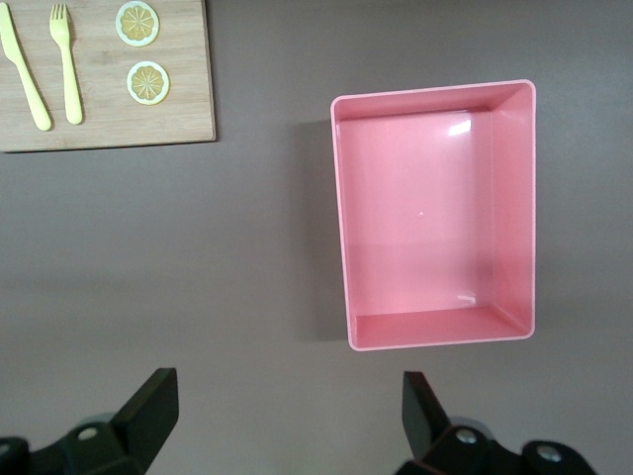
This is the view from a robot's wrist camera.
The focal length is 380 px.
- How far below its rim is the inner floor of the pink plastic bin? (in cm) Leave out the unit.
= 9.8
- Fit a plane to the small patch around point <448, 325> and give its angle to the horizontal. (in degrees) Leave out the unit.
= 88
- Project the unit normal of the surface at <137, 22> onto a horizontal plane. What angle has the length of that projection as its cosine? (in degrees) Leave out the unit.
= 89
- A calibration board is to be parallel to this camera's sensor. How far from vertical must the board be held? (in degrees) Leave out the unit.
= 81
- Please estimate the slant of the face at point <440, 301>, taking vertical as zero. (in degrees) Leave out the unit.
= 90
